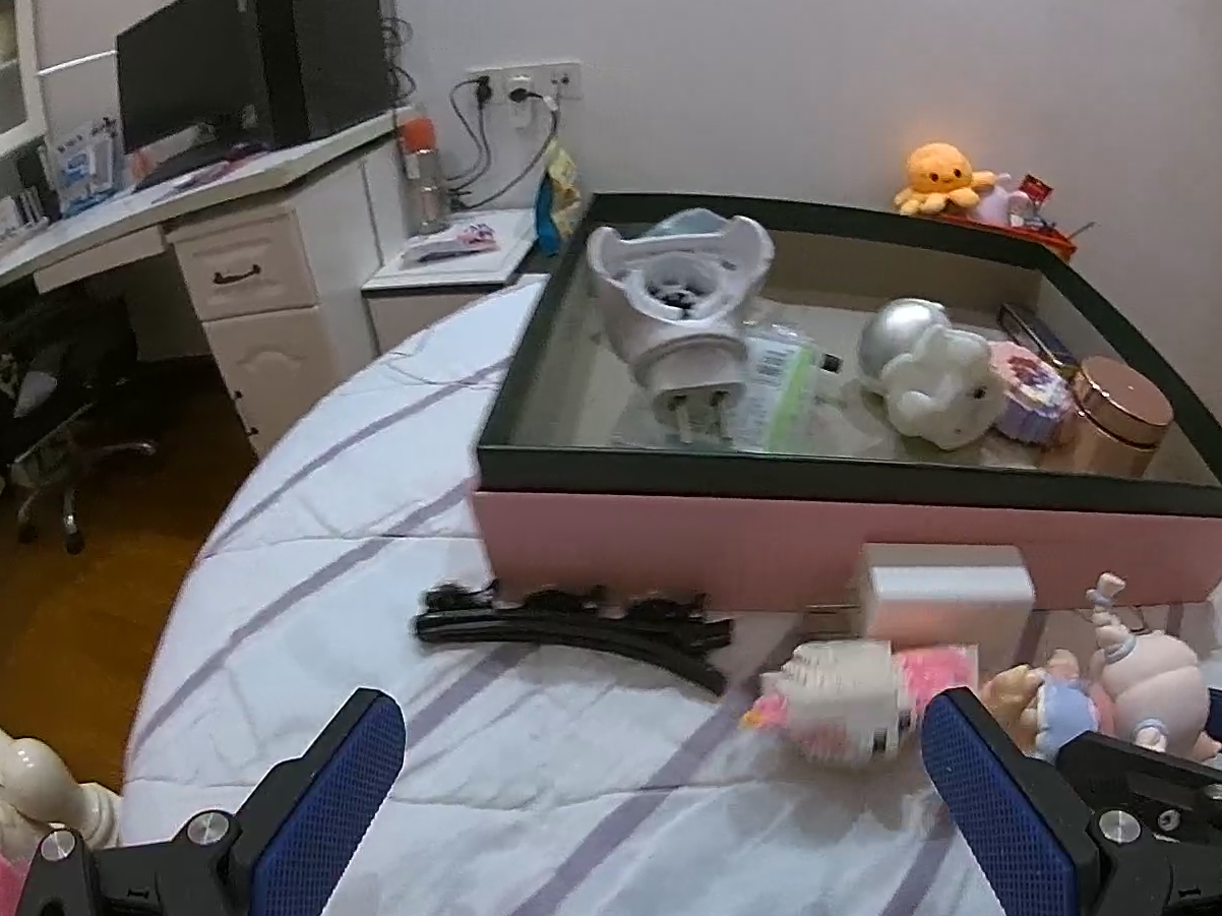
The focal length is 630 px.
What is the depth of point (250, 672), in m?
0.164
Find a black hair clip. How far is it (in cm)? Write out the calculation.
Location: (658, 630)
Edges: (424, 596), (720, 648)
Apparent size = sqrt((720 - 424)^2 + (648 - 596)^2) = 301 px
Real size ≈ 8.9 cm
Depth = focal length * real size / apparent size = 630 * 8.9 / 301 = 18.6 cm
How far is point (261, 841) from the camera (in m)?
0.060
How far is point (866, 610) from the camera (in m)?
0.159
